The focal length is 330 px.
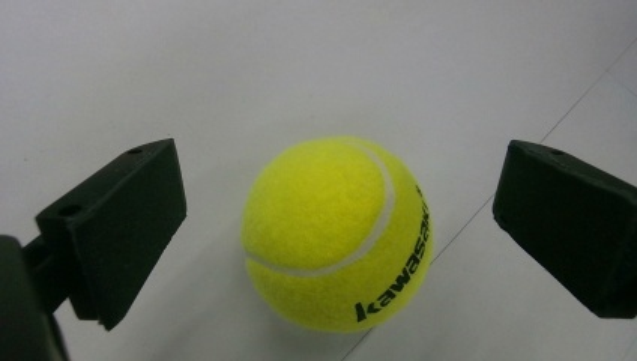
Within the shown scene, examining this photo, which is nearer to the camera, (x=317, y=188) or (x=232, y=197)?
(x=317, y=188)

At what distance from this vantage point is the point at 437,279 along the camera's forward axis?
5.87 inches

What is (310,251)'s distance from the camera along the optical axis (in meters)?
0.086

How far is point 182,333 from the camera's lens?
128 mm

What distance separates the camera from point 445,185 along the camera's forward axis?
16.3 centimetres

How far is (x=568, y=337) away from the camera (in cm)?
15.0

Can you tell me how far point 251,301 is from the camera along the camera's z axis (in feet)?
0.445

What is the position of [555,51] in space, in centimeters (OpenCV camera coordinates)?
(14.6, -8.0, 20.0)

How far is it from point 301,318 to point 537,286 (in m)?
0.126

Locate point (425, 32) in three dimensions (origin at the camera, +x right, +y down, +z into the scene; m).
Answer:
(0.063, -0.087, 0.190)

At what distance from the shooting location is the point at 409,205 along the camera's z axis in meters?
0.093

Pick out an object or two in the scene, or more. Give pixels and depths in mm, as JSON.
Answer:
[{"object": "yellow tennis ball", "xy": [337, 232], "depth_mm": 85}]

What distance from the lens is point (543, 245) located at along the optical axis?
0.229ft

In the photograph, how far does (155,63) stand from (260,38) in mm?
55

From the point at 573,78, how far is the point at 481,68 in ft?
0.197

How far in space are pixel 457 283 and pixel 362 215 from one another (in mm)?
91

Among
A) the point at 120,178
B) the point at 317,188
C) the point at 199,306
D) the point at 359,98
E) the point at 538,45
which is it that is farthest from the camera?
the point at 538,45

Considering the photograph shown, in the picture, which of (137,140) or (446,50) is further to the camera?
(446,50)
